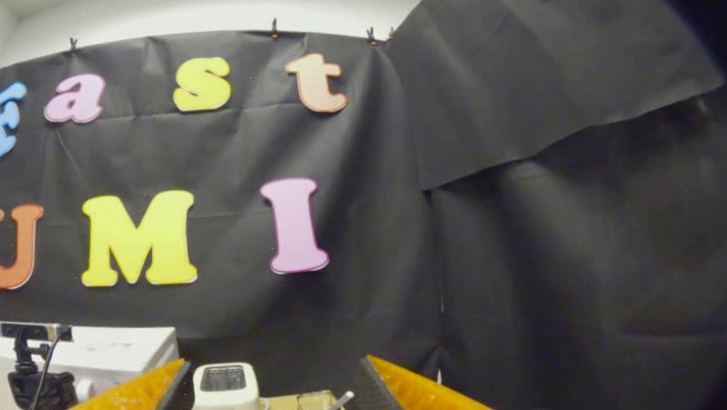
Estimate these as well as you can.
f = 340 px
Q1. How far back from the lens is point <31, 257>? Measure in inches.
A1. 23.4 inches

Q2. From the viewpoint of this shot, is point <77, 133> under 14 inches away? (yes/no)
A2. no

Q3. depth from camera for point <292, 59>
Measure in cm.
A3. 117.0 centimeters

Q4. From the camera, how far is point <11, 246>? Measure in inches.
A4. 22.2 inches

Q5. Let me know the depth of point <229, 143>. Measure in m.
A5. 0.982 meters

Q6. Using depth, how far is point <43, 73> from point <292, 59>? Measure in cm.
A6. 104.0 centimeters

